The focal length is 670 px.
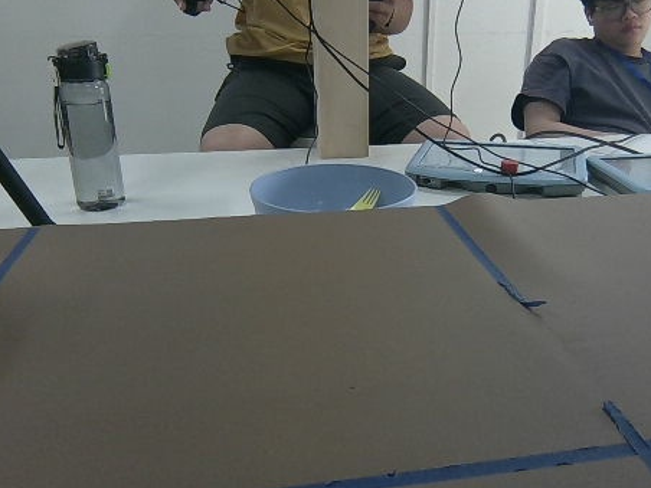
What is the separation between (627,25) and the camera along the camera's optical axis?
5.744 ft

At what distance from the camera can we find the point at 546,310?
1.592 ft

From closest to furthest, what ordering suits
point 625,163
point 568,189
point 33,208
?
point 33,208 → point 568,189 → point 625,163

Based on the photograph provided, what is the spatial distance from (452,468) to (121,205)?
2.684ft

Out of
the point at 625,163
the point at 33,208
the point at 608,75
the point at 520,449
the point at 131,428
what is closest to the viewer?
the point at 520,449

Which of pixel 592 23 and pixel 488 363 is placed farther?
pixel 592 23

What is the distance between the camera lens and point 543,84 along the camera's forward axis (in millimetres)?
1754

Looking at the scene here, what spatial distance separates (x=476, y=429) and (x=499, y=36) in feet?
7.97

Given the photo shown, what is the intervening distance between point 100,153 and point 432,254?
23.44 inches

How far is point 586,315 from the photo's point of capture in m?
0.47

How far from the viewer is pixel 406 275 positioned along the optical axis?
0.55 metres

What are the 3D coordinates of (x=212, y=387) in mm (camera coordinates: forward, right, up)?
(408, -68, -87)

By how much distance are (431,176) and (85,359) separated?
74.7 cm

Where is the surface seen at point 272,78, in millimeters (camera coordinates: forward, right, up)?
(1575, -120, 382)

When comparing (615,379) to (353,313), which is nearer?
(615,379)

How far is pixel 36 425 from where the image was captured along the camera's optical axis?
1.247 ft

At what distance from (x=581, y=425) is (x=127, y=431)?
25.0 centimetres

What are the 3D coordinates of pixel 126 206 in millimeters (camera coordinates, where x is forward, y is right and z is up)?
(1034, -297, 56)

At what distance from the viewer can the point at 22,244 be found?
630 mm

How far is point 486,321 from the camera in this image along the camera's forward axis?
0.47 meters

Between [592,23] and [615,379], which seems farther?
[592,23]

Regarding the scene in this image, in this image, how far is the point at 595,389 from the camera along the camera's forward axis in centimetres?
39.1

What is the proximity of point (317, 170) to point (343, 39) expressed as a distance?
0.43 metres
